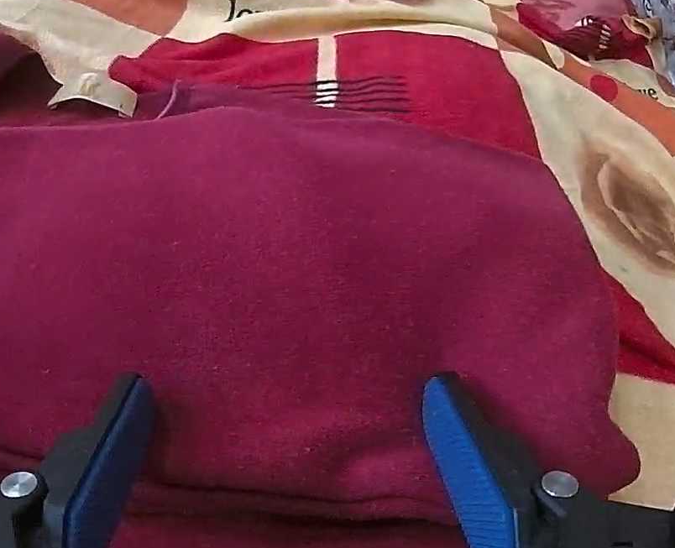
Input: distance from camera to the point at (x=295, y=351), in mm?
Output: 117 millimeters
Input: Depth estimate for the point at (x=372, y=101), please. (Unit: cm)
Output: 26 centimeters
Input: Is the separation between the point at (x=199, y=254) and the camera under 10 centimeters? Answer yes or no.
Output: No
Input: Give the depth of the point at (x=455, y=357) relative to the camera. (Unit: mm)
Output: 117 millimeters
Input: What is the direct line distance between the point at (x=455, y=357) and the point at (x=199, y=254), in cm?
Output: 7 centimeters
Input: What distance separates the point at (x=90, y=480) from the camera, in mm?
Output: 74 millimeters
